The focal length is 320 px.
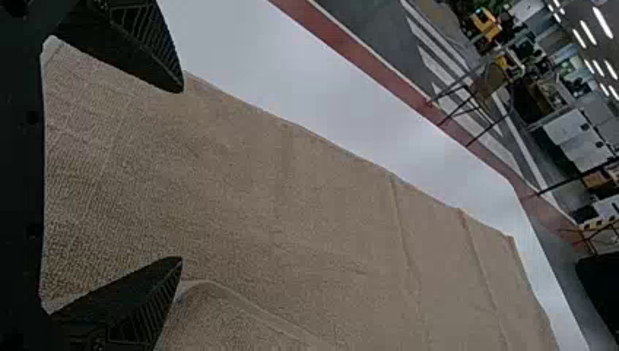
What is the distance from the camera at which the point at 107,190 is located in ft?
0.704

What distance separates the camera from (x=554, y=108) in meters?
6.827

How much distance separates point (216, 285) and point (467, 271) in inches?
15.84

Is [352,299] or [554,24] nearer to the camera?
[352,299]

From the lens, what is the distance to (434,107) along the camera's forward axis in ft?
12.131

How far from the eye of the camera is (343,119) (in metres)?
0.469

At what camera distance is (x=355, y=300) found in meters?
0.307

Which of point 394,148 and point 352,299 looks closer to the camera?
point 352,299

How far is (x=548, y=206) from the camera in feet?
16.696

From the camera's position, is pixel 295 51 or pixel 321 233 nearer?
pixel 321 233

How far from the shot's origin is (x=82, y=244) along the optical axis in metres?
0.190

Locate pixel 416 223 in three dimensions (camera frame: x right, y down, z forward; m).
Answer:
(0.154, 0.070, 0.455)

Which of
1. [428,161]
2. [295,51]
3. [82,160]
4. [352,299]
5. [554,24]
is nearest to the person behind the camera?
[82,160]

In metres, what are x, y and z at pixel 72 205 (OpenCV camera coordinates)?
(-0.150, 0.020, 0.197)

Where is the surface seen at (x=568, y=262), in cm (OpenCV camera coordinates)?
(358.3, 122.3, 433.0)

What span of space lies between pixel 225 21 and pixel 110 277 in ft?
1.090

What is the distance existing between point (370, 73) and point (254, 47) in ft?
8.915

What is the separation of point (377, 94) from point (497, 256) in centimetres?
37.3

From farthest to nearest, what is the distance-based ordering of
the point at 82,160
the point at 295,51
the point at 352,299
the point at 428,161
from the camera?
the point at 428,161, the point at 295,51, the point at 352,299, the point at 82,160

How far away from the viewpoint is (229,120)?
1.051 feet

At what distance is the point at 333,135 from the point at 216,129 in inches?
6.88

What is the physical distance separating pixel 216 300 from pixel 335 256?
132 millimetres

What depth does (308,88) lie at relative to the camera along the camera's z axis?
44.8 centimetres
